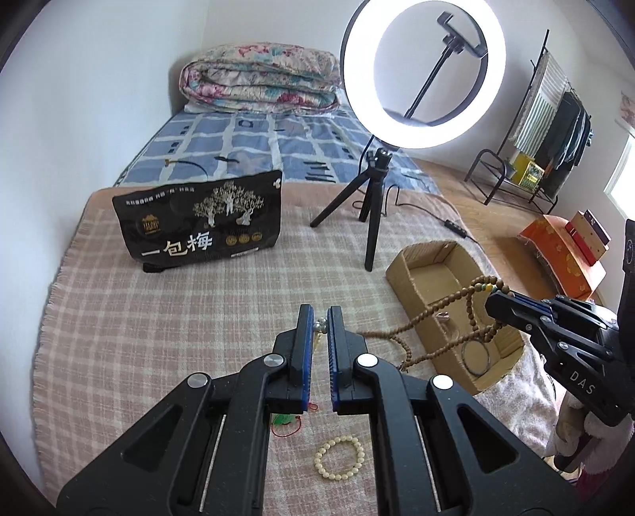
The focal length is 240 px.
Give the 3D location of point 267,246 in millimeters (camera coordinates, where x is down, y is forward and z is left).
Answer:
(-7, 393, 83)

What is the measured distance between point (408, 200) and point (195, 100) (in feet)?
2.992

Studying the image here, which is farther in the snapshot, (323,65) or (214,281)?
(323,65)

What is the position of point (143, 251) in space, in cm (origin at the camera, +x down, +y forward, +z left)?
(0.1, 28.0, 24.5)

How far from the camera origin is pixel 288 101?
919mm

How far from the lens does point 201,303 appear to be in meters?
0.308

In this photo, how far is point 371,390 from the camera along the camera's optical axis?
69 millimetres

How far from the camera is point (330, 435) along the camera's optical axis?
22.6 centimetres

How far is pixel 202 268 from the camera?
1.135ft

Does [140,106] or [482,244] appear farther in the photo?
[482,244]

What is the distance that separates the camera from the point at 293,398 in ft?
0.217

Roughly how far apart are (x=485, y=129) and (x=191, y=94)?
7.390 ft

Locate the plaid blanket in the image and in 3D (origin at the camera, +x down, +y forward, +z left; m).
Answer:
(159, 318), at (0.092, 0.273, 0.217)

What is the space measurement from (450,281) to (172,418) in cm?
48.5

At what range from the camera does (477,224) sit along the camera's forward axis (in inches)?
51.94

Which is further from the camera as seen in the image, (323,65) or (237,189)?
(323,65)

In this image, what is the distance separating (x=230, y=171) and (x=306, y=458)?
0.591 metres

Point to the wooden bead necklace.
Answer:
[467, 310]

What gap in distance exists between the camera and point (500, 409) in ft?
0.831
